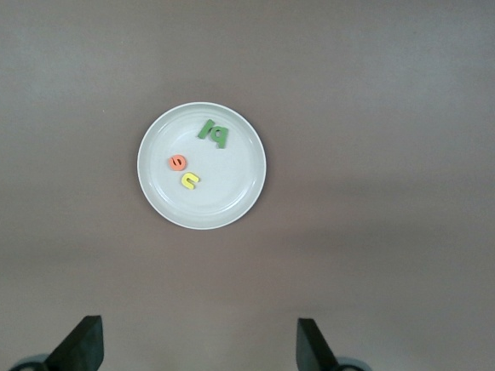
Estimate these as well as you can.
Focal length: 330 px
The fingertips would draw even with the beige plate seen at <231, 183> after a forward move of 38.3cm.
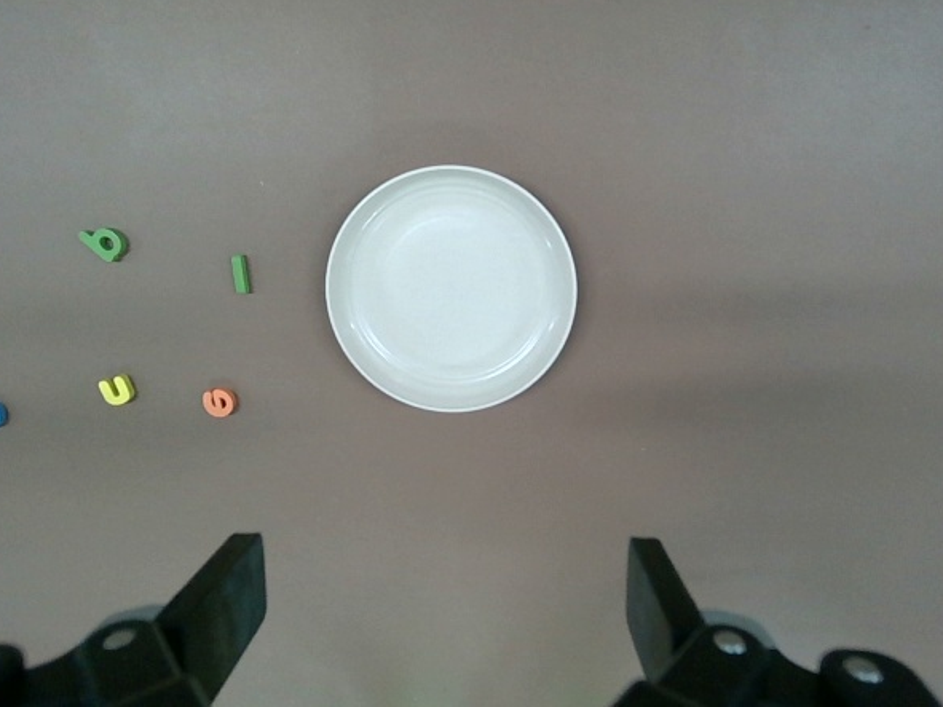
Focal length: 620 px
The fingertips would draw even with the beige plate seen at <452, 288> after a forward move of 35.5cm.
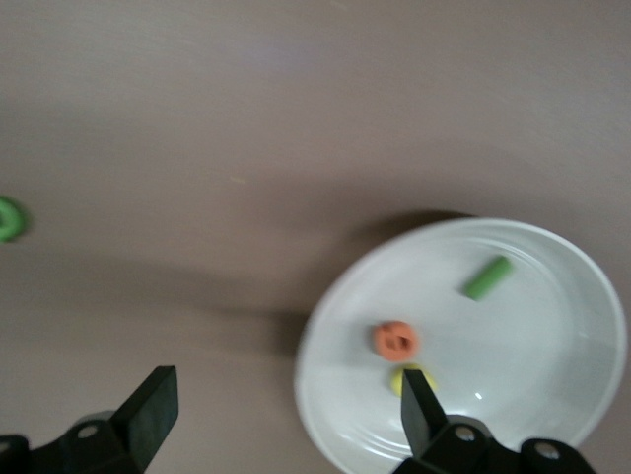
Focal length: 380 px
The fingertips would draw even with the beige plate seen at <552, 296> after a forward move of 7.3cm.
